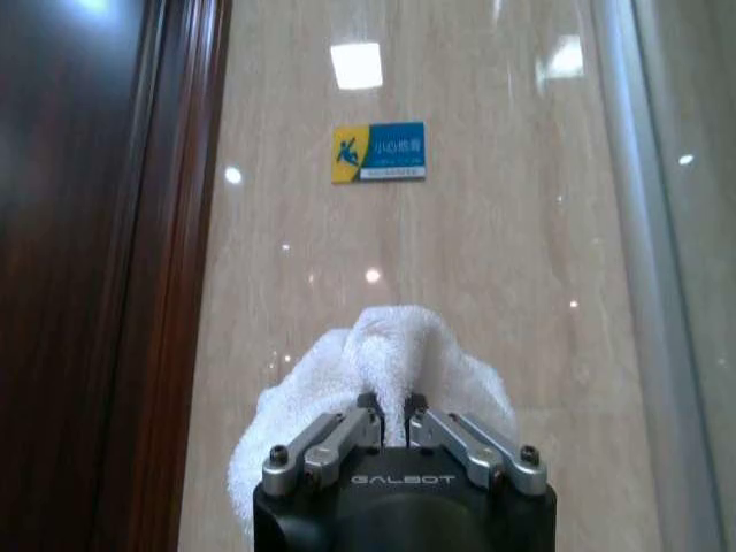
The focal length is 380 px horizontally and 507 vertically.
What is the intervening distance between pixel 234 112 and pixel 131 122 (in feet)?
0.69

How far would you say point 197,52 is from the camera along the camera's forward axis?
592 millimetres

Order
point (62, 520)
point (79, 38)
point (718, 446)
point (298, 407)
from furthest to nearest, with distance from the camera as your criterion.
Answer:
point (79, 38), point (62, 520), point (718, 446), point (298, 407)

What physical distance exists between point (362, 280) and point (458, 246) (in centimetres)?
13.0

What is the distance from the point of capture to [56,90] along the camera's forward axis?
0.60m

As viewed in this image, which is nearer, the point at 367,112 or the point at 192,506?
the point at 192,506

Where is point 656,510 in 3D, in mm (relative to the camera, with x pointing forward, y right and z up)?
(417, 318, -194)

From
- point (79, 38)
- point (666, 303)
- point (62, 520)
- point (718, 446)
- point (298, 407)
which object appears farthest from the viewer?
point (79, 38)

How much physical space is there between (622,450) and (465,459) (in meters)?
0.41

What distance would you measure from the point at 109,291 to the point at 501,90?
2.098ft

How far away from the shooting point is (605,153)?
0.51 m

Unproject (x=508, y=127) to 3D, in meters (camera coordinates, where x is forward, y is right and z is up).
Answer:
(0.526, 0.192, 0.162)

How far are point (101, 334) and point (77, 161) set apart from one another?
0.23 metres

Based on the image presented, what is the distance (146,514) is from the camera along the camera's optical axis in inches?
16.94

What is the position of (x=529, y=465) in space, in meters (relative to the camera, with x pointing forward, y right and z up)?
(0.122, 0.052, -0.046)

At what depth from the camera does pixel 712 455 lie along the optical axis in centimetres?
39.0

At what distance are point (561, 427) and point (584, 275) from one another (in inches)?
5.78

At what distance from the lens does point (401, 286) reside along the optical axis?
0.49 m

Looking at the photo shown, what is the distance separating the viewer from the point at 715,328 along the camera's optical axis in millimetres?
428

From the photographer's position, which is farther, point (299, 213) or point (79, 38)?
point (79, 38)

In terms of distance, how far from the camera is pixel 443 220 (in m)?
0.50

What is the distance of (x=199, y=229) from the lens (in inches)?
20.20

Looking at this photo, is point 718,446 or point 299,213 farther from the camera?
point 299,213
